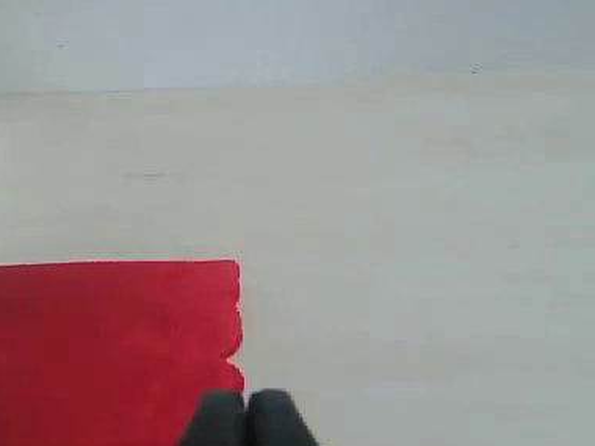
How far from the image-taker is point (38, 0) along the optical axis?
0.610m

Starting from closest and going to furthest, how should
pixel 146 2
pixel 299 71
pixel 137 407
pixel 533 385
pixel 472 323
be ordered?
pixel 137 407 → pixel 533 385 → pixel 472 323 → pixel 146 2 → pixel 299 71

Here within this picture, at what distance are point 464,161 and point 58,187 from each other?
0.294m

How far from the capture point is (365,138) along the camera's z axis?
60.1cm

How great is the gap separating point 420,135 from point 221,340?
26.9cm

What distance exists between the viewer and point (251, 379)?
405 millimetres

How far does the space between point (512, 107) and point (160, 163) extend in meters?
0.288

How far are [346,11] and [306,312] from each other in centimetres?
29.8

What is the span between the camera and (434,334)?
434mm

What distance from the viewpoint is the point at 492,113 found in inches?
24.87

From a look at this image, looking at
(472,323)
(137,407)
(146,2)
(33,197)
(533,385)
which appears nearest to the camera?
(137,407)

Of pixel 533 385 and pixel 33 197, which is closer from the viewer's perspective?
pixel 533 385

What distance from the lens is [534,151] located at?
0.587 m

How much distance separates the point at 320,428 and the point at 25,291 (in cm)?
18.5

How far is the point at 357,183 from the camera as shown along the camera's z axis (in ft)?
1.812

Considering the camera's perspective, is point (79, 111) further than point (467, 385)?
Yes

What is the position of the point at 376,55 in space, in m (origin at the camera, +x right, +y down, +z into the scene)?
(0.067, -0.143, 0.667)

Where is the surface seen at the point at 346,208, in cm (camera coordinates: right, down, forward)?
(3.3, -1.0, 52.8)

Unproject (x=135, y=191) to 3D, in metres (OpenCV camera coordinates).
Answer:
(-0.115, -0.022, 0.539)

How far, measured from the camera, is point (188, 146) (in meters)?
0.590

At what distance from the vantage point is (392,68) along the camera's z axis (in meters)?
0.676

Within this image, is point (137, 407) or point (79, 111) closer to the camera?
point (137, 407)

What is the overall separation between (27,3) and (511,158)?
0.395m
